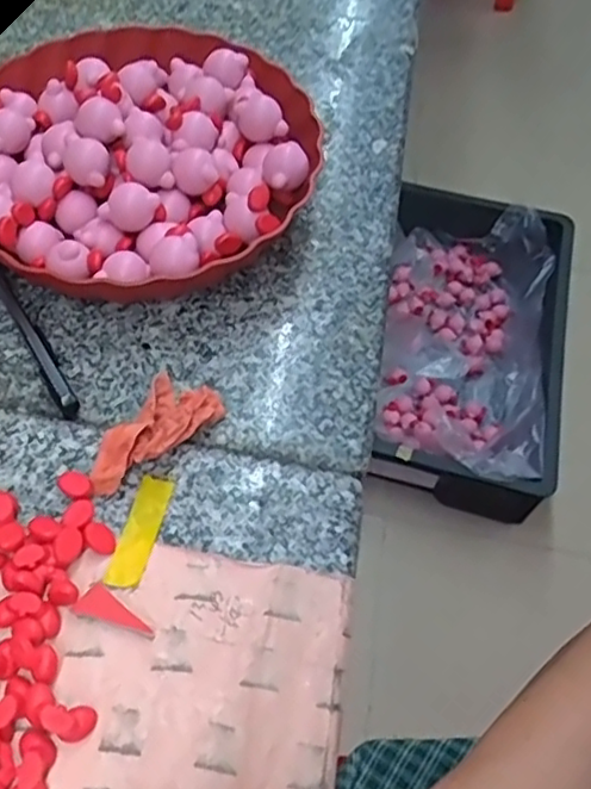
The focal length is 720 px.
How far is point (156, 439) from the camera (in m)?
0.371
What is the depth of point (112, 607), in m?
0.337
